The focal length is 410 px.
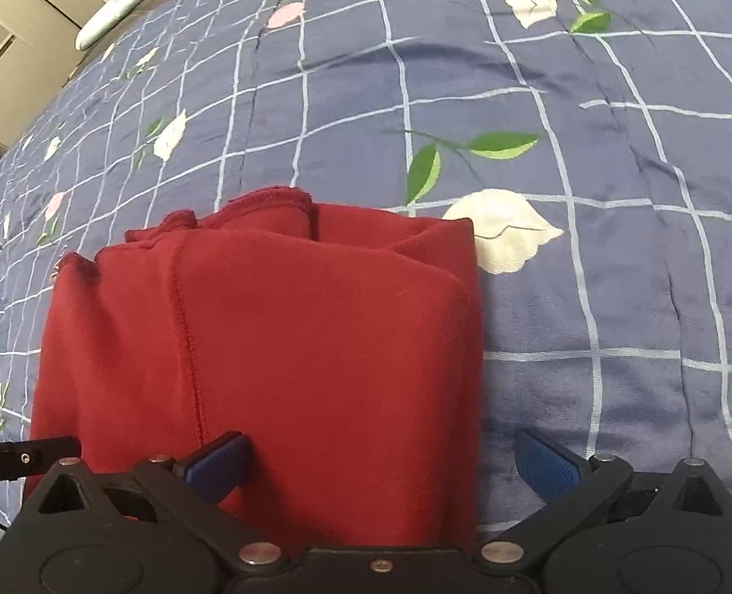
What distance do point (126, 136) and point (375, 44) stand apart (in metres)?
0.286

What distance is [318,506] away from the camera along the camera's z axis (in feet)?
0.371

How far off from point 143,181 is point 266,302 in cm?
24.4

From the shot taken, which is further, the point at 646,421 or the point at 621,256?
the point at 621,256

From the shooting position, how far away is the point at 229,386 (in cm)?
14.7

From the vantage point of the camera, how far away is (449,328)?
0.126 m

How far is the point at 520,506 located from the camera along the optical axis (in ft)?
0.413

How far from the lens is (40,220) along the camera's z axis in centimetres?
43.1

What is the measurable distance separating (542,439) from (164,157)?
33.8cm

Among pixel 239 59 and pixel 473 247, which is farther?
pixel 239 59

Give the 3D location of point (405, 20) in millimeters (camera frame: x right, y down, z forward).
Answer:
(24, -191, 236)

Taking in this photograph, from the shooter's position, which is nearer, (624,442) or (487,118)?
(624,442)

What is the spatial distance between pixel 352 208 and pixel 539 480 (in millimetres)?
139

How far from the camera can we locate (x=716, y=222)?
0.415 feet

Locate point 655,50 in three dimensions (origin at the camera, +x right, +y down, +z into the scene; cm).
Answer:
(16.0, -14.6, 15.9)

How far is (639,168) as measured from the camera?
5.82 inches

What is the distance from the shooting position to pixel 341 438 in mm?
119

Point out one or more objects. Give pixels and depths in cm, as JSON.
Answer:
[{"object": "bed", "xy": [625, 296], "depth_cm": 13.4}, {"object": "red garment", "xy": [289, 341], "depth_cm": 14.4}]
